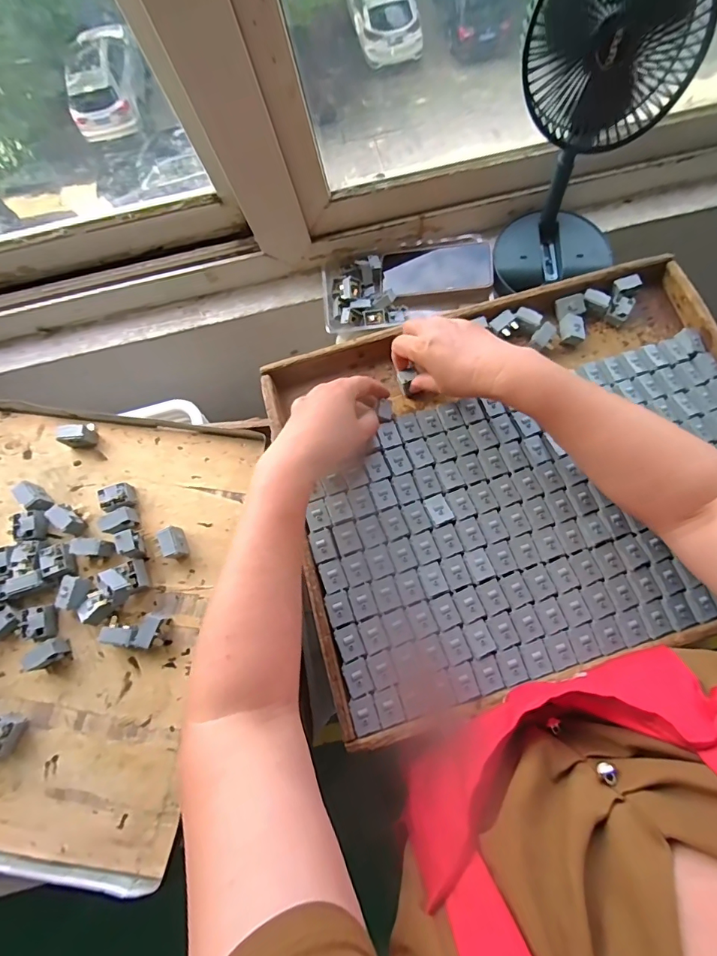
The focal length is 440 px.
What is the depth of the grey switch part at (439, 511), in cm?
43.5
